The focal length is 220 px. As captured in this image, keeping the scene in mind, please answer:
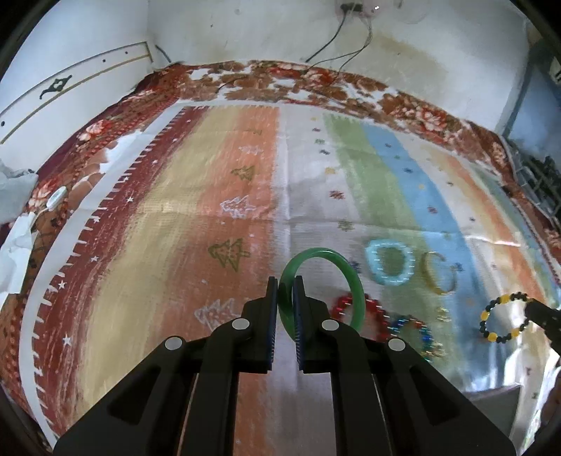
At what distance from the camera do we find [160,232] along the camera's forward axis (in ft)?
0.716

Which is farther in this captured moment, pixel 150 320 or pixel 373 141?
pixel 373 141

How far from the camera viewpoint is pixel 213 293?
0.182m

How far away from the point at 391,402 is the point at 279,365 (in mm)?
122

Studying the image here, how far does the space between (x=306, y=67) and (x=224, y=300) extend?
0.991 metres

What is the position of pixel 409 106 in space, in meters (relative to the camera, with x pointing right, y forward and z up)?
(0.542, 0.701, 0.543)

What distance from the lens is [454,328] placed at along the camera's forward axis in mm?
183

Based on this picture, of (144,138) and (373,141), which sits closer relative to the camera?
(144,138)

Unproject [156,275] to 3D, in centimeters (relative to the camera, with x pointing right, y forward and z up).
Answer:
(-12.6, 18.2, -4.3)

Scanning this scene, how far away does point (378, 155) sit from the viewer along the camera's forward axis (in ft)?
1.354

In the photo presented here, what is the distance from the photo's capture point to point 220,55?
2.406 feet

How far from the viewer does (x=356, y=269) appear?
0.738ft

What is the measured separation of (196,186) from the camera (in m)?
0.274

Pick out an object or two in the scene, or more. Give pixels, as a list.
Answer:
- green bangle [356,298]

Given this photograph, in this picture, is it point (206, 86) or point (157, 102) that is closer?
point (157, 102)

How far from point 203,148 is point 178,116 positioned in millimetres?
212

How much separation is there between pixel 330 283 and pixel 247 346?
0.497ft

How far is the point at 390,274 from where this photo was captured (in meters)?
0.227
